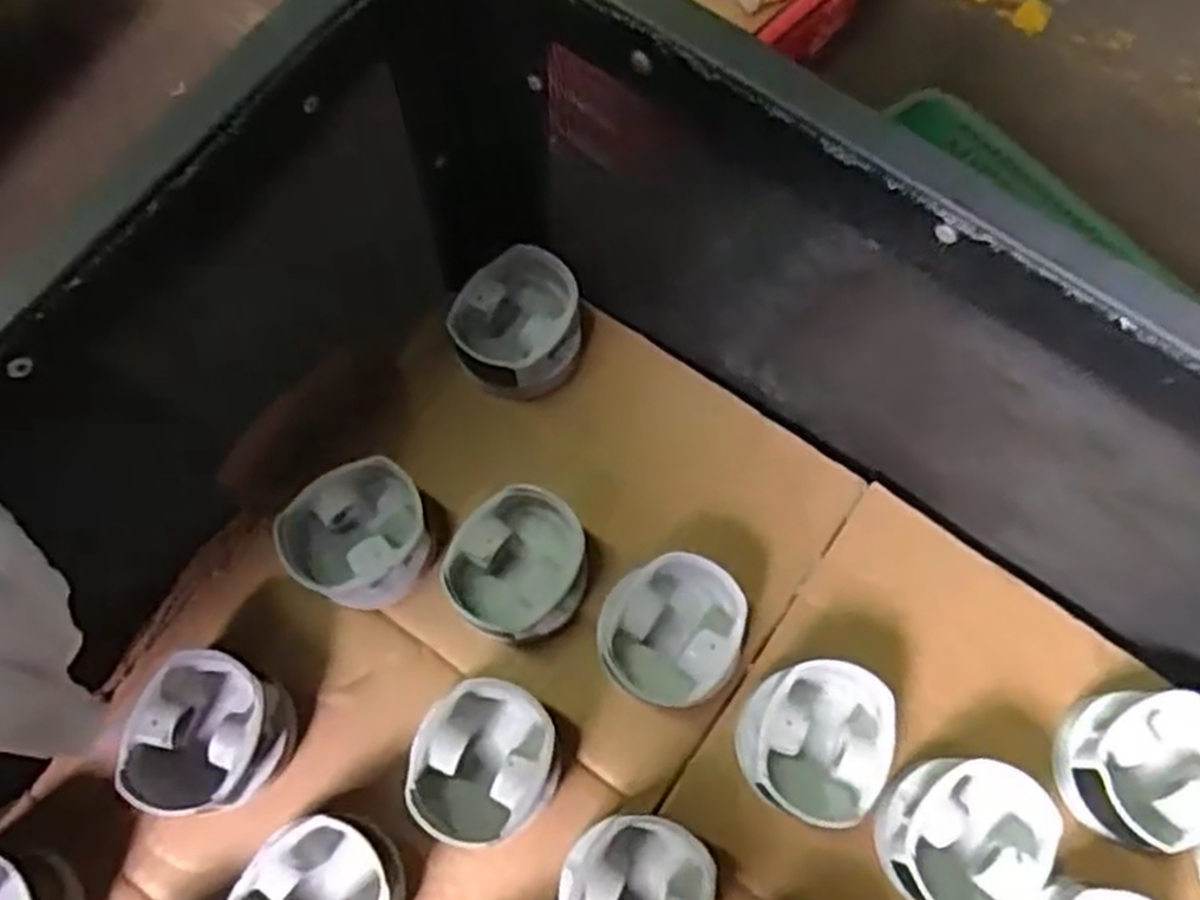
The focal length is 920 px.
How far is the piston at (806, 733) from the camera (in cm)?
46.9
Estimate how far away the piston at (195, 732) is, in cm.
46.7
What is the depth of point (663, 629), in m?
0.464
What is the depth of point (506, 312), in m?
0.520
